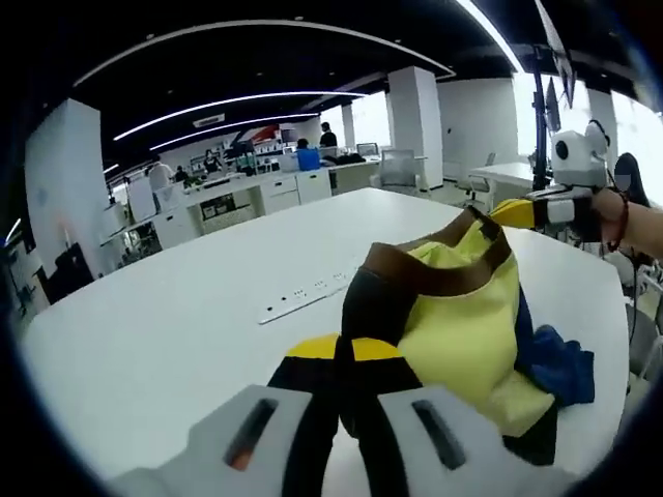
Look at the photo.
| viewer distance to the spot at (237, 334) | 12 in |
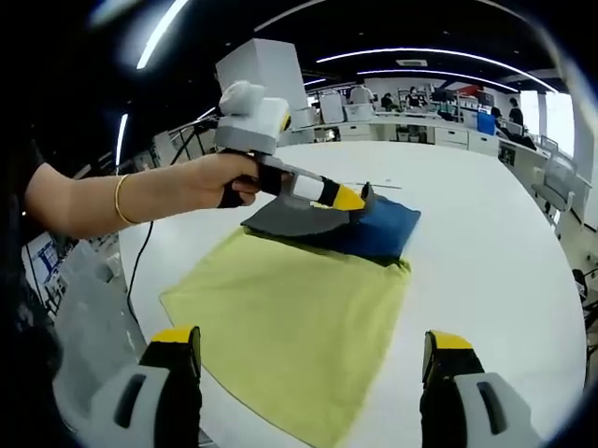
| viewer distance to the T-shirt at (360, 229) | 13 in |
